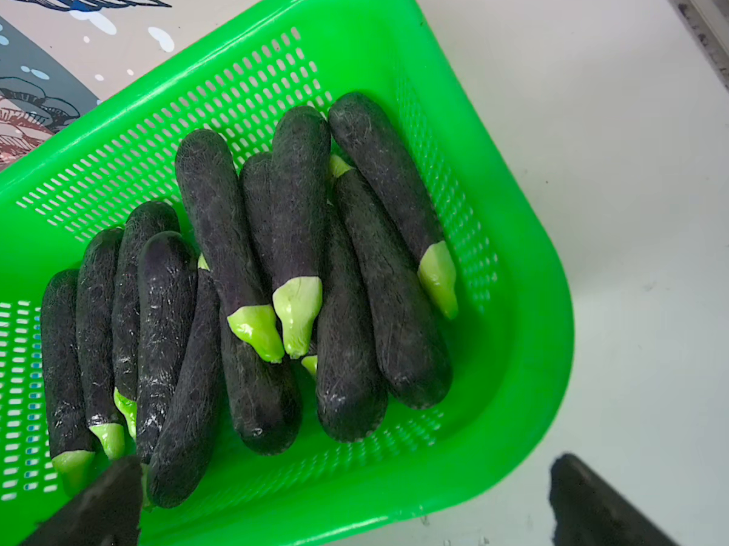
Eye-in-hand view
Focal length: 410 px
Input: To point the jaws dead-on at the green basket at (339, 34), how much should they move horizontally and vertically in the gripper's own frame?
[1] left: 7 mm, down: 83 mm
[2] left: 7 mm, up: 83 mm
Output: [2] left: 7 mm, up: 83 mm
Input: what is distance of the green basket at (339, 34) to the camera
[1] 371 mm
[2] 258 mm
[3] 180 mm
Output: [2] 258 mm
